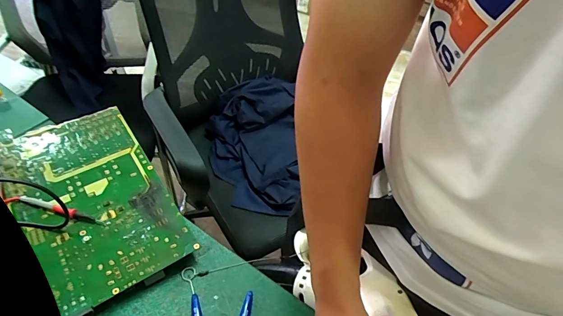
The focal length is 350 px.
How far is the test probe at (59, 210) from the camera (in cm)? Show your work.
Edge pixels: (18, 198), (103, 222)
True size ≈ 12.3 cm
Size in the image = √((103 − 18)² + (222 − 198)²) = 88 px
Depth = focal length × true size / size in the image = 350 × 12.3 / 88 = 48.9 cm
